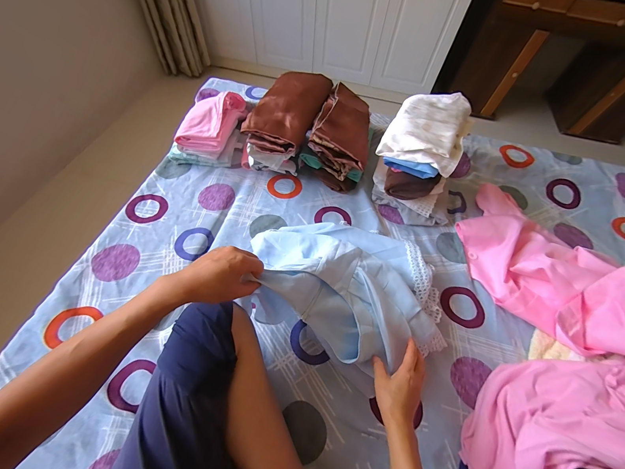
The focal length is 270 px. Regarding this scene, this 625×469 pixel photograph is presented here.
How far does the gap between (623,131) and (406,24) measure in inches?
51.17

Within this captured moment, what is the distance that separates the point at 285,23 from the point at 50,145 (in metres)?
1.245

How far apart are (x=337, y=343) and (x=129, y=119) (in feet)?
5.573

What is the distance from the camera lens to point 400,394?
0.390 m

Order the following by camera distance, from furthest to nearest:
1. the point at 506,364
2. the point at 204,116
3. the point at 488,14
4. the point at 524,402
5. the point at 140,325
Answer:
1. the point at 488,14
2. the point at 204,116
3. the point at 506,364
4. the point at 524,402
5. the point at 140,325

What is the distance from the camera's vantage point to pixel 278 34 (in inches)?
57.78

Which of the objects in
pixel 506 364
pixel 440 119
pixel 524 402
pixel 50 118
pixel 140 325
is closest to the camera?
pixel 140 325

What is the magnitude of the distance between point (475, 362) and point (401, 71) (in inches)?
57.78

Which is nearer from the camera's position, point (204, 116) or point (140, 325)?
point (140, 325)

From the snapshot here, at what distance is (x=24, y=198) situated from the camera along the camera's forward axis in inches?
41.17

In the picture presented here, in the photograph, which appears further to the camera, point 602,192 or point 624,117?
point 624,117

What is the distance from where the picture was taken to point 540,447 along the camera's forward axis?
1.175ft

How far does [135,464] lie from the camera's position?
32.3 cm

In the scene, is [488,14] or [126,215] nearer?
[126,215]

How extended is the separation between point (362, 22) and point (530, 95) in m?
1.224

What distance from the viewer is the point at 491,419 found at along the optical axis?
46.1cm

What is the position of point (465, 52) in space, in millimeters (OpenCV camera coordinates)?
(753, -897, 1315)

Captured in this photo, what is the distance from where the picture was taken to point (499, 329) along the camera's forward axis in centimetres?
57.1

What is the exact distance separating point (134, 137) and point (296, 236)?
4.873 feet

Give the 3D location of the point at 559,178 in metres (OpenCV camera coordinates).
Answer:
(0.717, -0.161, 0.772)

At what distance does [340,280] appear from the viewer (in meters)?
0.484

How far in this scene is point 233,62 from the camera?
5.333 ft

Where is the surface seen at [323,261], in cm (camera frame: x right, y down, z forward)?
(2.0, 4.9, 47.7)
